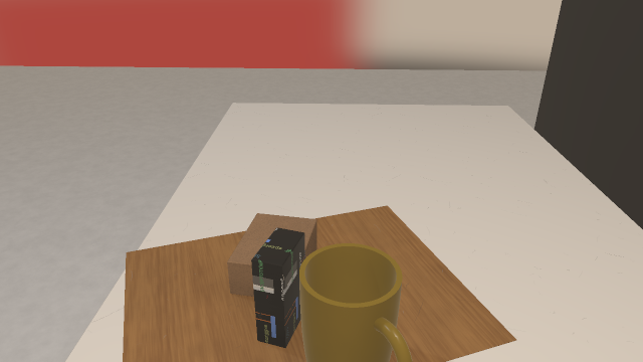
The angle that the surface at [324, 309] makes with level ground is 90 degrees.
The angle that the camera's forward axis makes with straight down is 63 degrees.
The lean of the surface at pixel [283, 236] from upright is 90 degrees.
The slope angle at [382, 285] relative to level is 89 degrees.
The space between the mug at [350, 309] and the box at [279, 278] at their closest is 0.016 m.
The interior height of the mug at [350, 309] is 0.088 m.
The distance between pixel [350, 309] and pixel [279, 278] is 0.077 m.
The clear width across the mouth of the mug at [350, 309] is 0.068 m.
